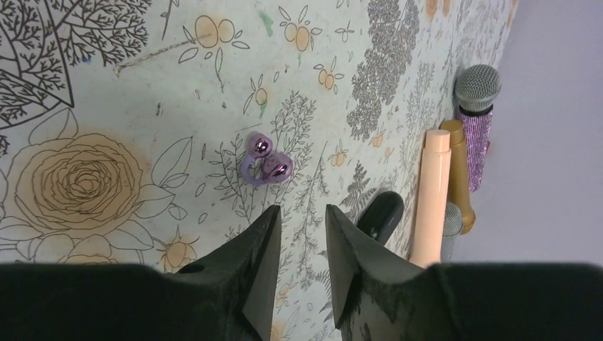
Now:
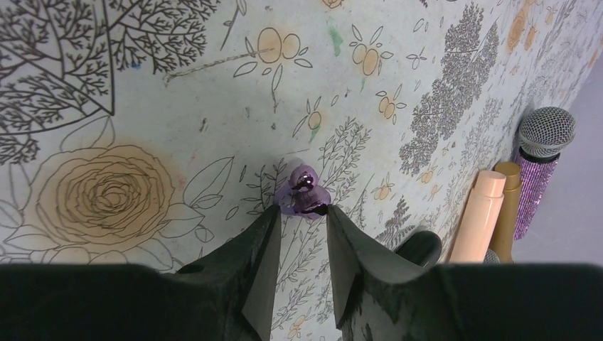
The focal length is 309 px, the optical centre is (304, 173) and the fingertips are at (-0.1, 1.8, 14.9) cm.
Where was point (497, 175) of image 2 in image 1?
[443, 132]
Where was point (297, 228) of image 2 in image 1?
[264, 199]
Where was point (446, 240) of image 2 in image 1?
[410, 200]
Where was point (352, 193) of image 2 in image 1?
[310, 162]
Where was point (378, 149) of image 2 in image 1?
[326, 118]
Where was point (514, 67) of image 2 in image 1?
[438, 33]
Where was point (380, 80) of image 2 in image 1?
[314, 55]
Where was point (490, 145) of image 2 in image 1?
[431, 107]
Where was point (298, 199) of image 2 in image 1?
[260, 171]
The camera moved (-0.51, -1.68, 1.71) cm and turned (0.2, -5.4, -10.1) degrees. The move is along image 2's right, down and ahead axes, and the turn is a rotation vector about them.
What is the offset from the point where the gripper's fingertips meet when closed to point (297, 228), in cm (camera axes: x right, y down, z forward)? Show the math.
Match in image 1: (264, 199)
Lens distortion: small
Corrected for the turn = (264, 199) rotated by (-0.2, 5.4, 10.1) degrees = (289, 195)
Shift in y = 195 - 228 = -33 px
Pixels from centre = 195 - 173 = 22 px
Depth = (focal length · move down - pixels from centre · move ahead) / shift = (309 · (-1.68) - 22 · 1.71) / (-33) = (-519.12 - 37.62) / (-33) = -556.74 / (-33) = 16.9 cm
Right of the camera = (x - centre x) · depth / focal length = (297 - 304) · 16.9 / 309 = -0.4 cm
Down from the camera = (y - centre y) · depth / focal length = (228 - 173) · 16.9 / 309 = 3.0 cm
Offset = (right, down, depth) - fingertips = (-0.4, 3.0, 16.9) - (-0.1, 1.8, 14.9) = (-0.3, 1.2, 2.0) cm
Between the fingers? no
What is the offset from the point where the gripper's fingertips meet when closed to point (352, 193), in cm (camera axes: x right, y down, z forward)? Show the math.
Match in image 1: (310, 162)
Lens distortion: small
Corrected for the turn = (310, 162) rotated by (-0.2, 5.4, 10.1) degrees = (341, 167)
Shift in y = 167 - 193 = -26 px
Pixels from centre = 167 - 173 = -6 px
Depth = (focal length · move down - pixels from centre · move ahead) / shift = (309 · (-1.68) - (-6) · 1.71) / (-26) = (-519.12 - (-10.26)) / (-26) = -508.86 / (-26) = 19.6 cm
Right of the camera = (x - centre x) · depth / focal length = (352 - 304) · 19.6 / 309 = 3.0 cm
Down from the camera = (y - centre y) · depth / focal length = (193 - 173) · 19.6 / 309 = 1.3 cm
Offset = (right, down, depth) - fingertips = (3.0, 1.3, 19.6) - (-0.1, 1.8, 14.9) = (3.1, -0.5, 4.7) cm
Between the fingers? no
